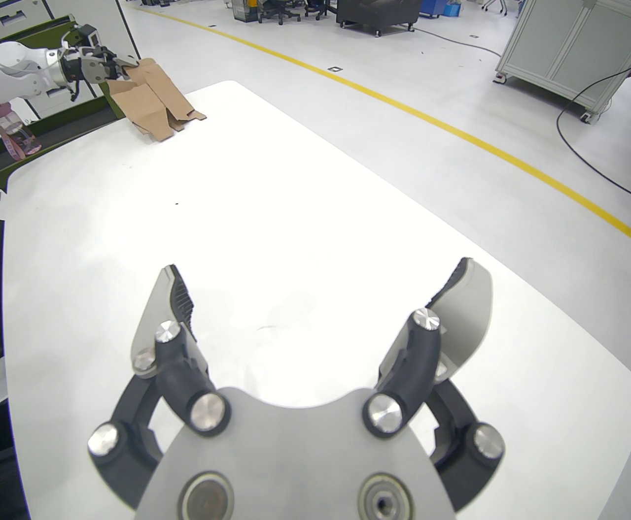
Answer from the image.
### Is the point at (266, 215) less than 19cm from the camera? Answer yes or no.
No

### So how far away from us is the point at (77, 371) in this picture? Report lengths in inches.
9.8

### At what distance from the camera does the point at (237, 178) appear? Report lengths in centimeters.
42.0

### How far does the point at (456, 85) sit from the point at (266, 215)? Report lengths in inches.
105.5

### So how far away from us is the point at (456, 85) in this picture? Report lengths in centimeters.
209.7

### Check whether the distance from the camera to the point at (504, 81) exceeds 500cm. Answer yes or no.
No

